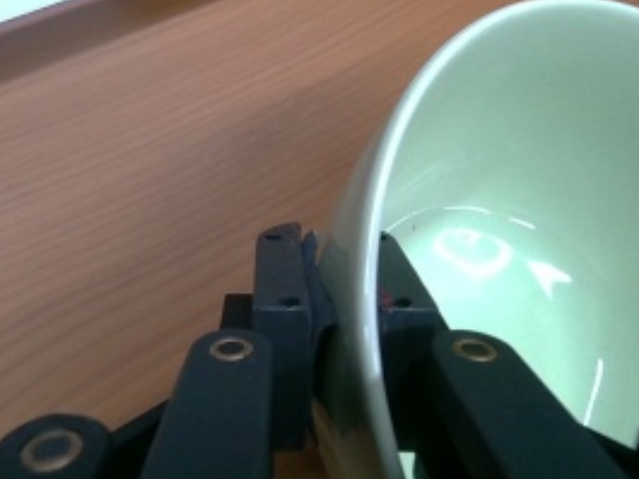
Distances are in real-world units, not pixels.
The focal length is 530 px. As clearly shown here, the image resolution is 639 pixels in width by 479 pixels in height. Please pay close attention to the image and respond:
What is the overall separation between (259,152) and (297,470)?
8.2 cm

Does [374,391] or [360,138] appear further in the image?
[360,138]

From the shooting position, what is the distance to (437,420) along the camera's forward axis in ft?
0.232

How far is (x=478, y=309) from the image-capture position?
14.2 cm

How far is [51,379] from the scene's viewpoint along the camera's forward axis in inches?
4.37

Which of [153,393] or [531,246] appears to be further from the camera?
[531,246]

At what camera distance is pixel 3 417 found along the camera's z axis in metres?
0.106

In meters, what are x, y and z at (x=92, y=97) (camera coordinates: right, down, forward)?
(-0.058, -0.037, 0.130)

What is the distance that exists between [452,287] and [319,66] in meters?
0.075

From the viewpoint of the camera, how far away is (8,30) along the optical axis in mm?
115

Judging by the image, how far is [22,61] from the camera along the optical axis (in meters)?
0.122

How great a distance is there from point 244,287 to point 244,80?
5.9 centimetres

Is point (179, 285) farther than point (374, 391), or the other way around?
point (179, 285)

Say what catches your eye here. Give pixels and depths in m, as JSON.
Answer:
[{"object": "bowl", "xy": [582, 196], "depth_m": 0.138}, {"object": "tray", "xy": [3, 196], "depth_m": 0.116}]

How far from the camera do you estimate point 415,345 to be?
7.7 centimetres

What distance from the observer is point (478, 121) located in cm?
12.0

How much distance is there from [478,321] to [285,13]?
0.105 meters

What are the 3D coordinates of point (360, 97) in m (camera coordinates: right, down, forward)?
(0.012, -0.043, 0.160)
